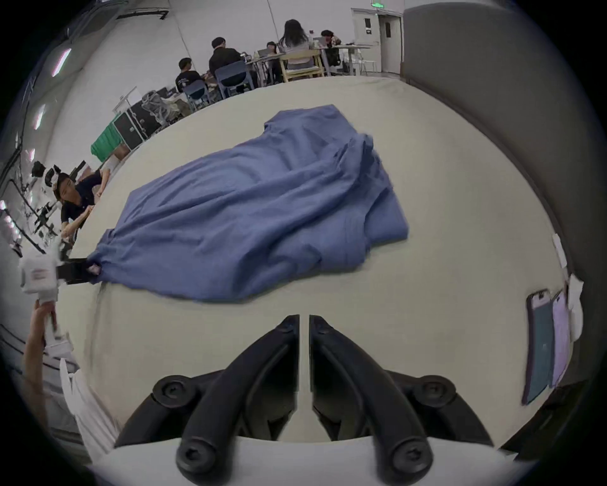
How far does the spot at <377, 134> lie from the point of view of this shot? Tell me briefly. Answer: Estimated at 309 mm.
How far does the spot at <183, 114> lie from the point of view of this shot? Tell me briefly. Answer: Estimated at 2645 mm.
How far does the spot at <437, 162> lie from the point of view of this shot? Tell me briefly. Answer: Estimated at 246 mm.
How far does the spot at <250, 111> lie from the point of view of this shot? Tell me briefly. Answer: Estimated at 529 mm.
How far does the spot at <446, 138> lie from the point of view of this shot? Tell me briefly. Answer: Estimated at 284 mm.
